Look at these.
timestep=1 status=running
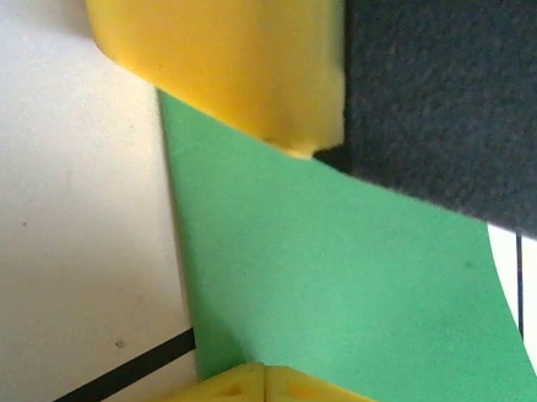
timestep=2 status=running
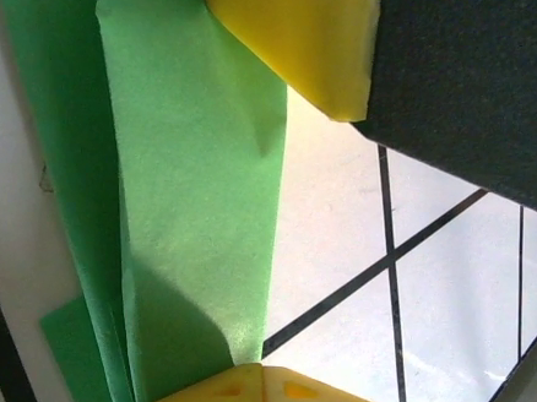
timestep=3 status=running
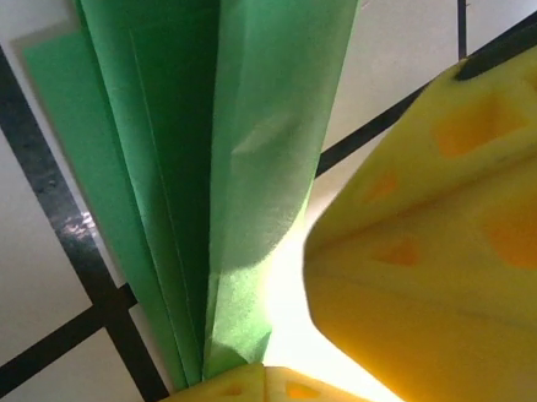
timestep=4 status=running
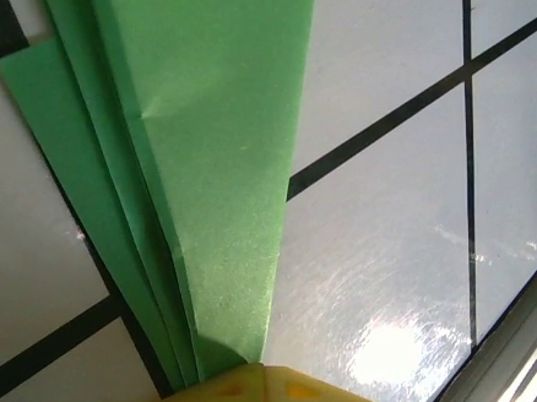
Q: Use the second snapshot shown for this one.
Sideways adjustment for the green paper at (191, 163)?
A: 1.1 cm left
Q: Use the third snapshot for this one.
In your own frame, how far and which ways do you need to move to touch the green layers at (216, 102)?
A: 0.6 cm left / 5.8 cm up / 0.7 cm back
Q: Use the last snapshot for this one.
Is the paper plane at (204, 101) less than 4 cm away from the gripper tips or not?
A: nope
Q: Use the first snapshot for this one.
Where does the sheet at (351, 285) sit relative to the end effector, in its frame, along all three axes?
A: 2.1 cm right / 1.0 cm up / 2.2 cm forward
